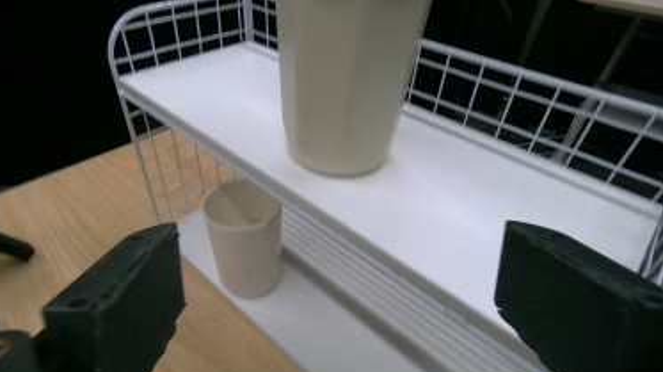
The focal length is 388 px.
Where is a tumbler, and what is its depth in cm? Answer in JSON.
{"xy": [347, 79], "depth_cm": 20.9}
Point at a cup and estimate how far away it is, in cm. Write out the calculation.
Position in the image: (244, 239)
Opposite edges: (210, 238), (279, 238)
Apparent span = 279 − 210 = 69 px
Real span ≈ 6.2 cm
Depth = focal length × real span / apparent span = 388 × 6.2 / 69 = 34.9 cm
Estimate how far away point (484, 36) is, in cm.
186.1
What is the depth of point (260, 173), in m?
0.26
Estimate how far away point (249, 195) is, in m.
0.38
